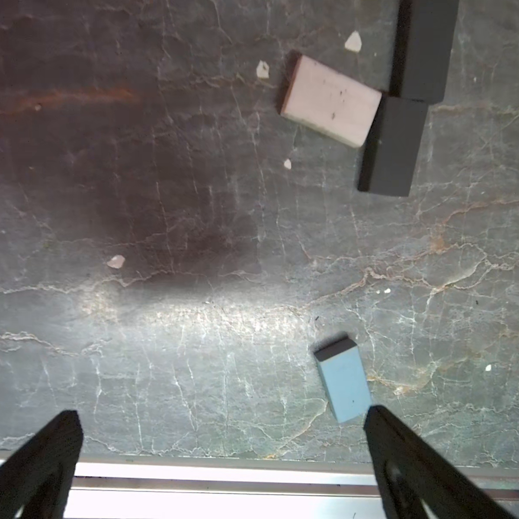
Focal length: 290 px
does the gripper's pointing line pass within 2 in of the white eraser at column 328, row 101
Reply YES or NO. NO
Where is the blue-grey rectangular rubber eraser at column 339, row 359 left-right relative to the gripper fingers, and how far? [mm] 70 mm right
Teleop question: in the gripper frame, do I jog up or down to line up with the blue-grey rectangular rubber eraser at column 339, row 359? down
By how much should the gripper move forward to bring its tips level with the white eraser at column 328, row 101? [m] 0.095 m
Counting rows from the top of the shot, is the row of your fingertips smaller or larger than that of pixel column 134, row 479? smaller
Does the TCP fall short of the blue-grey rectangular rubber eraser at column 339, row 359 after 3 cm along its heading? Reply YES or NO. YES
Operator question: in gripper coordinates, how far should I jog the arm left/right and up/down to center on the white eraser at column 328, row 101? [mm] 51 mm right and 87 mm up
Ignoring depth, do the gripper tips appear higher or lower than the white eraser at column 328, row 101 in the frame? lower
